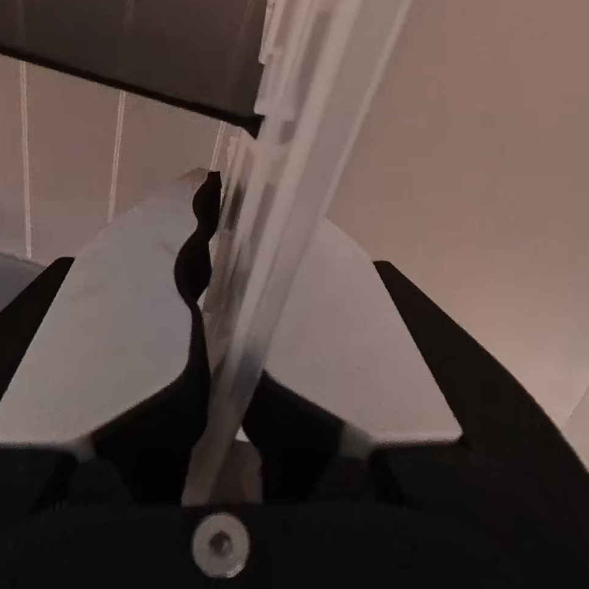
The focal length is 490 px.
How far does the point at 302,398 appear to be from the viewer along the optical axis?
0.074m

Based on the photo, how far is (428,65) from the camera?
0.183 metres

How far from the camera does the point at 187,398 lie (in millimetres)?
74

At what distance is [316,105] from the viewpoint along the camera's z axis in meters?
0.068

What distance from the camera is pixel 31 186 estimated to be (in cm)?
17.9

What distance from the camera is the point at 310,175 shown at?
0.061 metres

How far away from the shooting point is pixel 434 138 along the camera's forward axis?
205 millimetres

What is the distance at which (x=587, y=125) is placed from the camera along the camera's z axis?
19.6 cm

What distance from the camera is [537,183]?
8.52 inches
